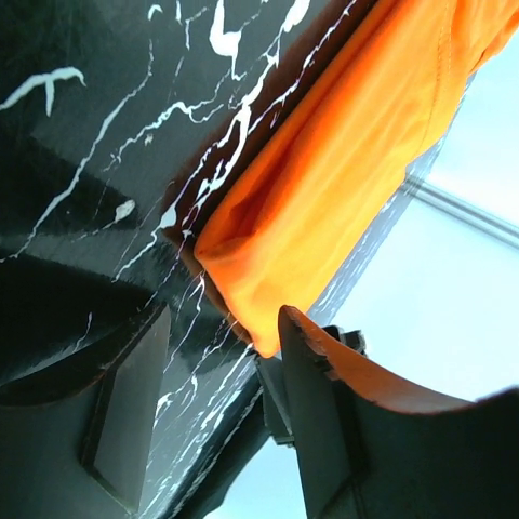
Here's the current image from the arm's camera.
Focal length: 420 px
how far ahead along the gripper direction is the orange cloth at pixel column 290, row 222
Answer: Approximately 3.2 centimeters.
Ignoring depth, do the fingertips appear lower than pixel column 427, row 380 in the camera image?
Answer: No.
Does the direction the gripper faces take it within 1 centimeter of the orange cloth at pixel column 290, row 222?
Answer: no
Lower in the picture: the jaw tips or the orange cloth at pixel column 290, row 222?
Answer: The jaw tips.
